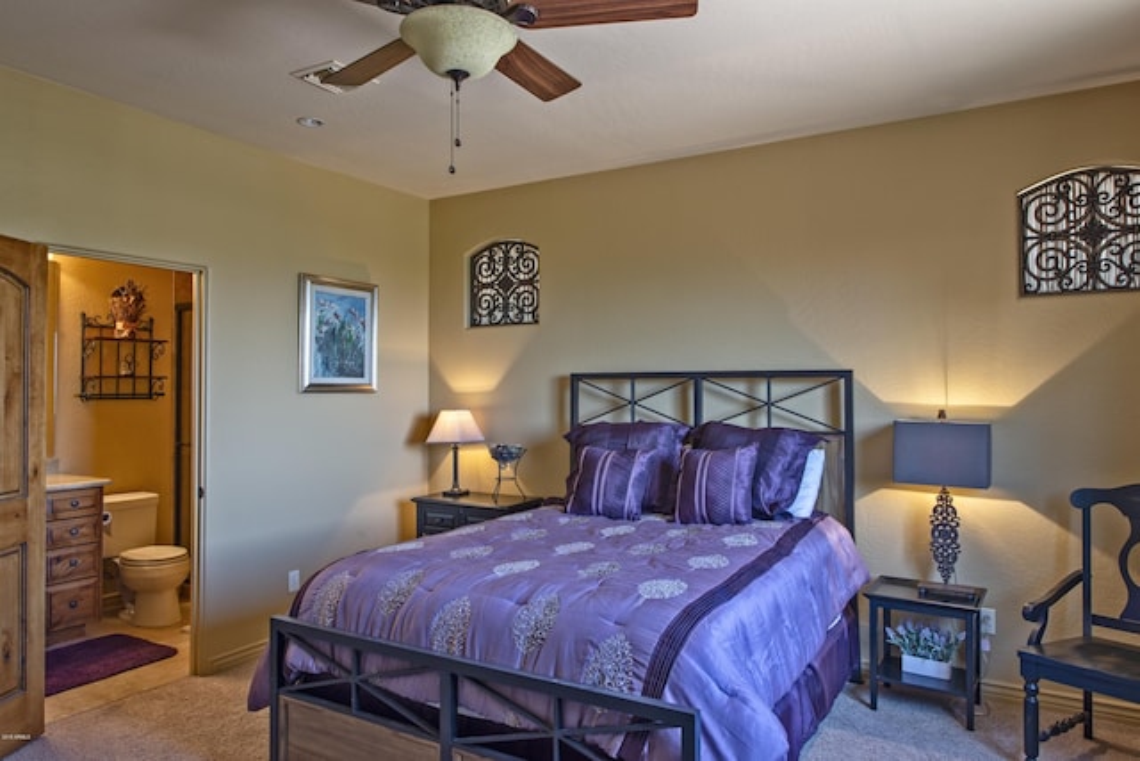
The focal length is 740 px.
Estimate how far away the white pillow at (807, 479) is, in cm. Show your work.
Opposite edges: (823, 448), (796, 518)
Actual span ≈ 36.1 cm
Apparent span = sqrt((823 - 796)^2 + (518 - 448)^2) = 75 px
Depth = focal length * actual span / apparent span = 740 * 36.1 / 75 = 356.2 cm
